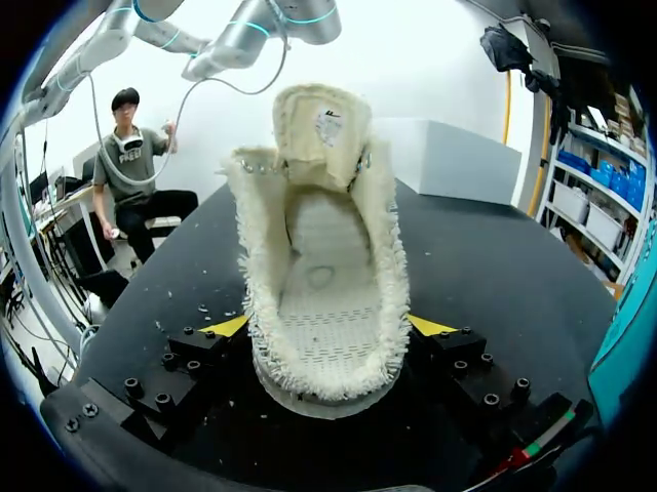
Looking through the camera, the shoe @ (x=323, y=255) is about 165 millimeters away.
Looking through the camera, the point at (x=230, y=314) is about 126 millimeters away.
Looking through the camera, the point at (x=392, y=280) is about 88 millimeters away.
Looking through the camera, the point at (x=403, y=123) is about 392 millimeters away.
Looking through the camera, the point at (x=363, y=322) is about 112 millimeters away.
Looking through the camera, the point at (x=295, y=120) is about 156 millimeters away.
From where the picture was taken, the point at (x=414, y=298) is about 147 millimeters away.
